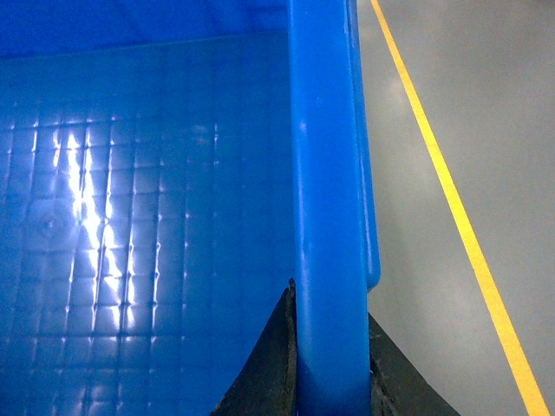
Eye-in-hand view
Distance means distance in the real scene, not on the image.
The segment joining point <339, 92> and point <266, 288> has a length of 0.173 m.
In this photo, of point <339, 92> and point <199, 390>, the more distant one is point <199, 390>.
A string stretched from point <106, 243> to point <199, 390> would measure 0.124 m.
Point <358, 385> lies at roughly 0.069 m from the camera.
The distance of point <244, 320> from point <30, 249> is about 0.174 m.
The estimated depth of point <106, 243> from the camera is 0.256 m.
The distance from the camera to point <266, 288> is 0.235 m.
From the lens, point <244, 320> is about 0.233 m away.
